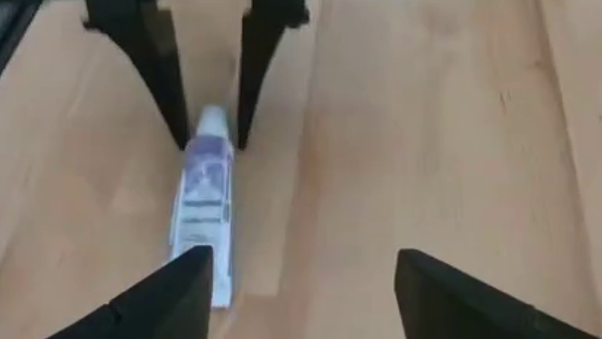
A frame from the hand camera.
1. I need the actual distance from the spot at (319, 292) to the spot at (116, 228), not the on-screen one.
Around 0.105 metres.
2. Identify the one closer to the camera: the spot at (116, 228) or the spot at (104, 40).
It's the spot at (116, 228).
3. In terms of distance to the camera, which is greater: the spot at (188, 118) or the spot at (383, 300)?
Farther: the spot at (188, 118)
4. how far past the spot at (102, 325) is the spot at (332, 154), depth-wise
About 0.188 metres further away.
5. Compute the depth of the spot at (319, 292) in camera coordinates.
Approximately 0.214 metres.
